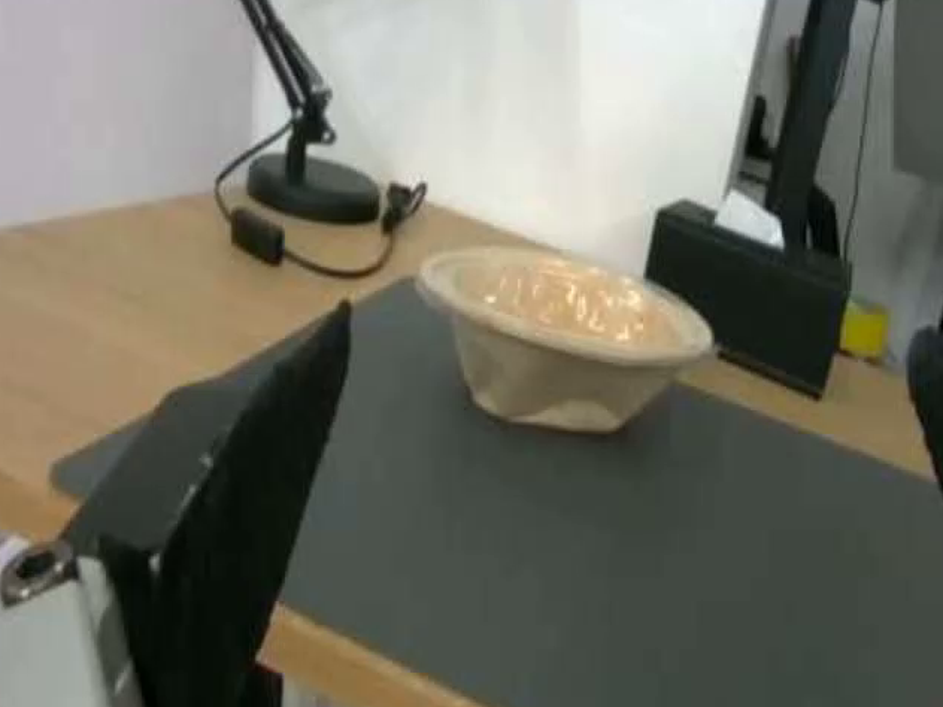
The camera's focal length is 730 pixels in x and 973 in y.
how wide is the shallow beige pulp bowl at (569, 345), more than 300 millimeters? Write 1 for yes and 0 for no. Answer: 0
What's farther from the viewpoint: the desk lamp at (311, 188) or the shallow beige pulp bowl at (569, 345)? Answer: the desk lamp
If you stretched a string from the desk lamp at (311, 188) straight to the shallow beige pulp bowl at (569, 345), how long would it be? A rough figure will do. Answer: ~45 centimeters
